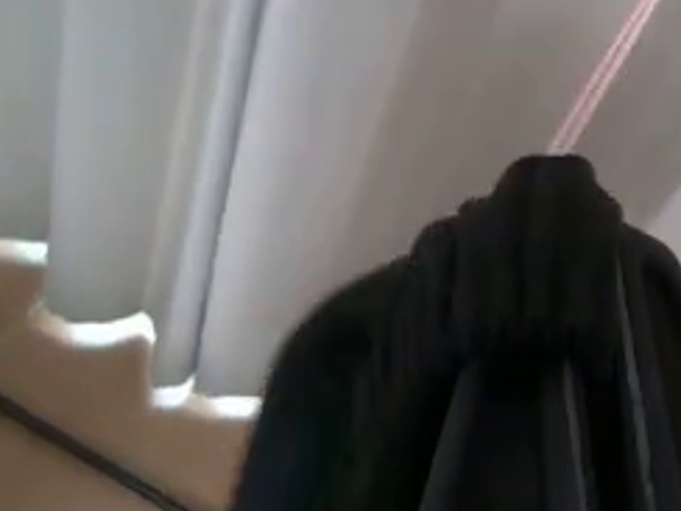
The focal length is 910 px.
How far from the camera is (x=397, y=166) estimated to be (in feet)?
3.08

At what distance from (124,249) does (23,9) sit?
341 millimetres

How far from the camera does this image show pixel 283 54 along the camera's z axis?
34.28 inches

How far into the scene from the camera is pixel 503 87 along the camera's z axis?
79.9 cm

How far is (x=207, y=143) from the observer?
98.3 centimetres

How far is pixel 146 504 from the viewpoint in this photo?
1.33 metres

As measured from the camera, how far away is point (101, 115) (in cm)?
109.2

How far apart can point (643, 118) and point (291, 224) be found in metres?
0.46

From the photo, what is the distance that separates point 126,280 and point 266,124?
0.50 meters

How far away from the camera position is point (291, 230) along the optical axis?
1.08m

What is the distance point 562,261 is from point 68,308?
1381 mm

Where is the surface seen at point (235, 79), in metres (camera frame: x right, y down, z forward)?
(-0.094, -0.167, 0.908)

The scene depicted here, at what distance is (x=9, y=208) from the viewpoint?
4.621ft

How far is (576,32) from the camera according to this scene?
2.391 feet

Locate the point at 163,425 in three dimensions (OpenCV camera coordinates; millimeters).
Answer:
(-252, 253, 1402)

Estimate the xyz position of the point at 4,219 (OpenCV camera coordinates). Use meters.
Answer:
(-0.477, -0.051, 1.439)

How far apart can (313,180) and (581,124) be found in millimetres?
324
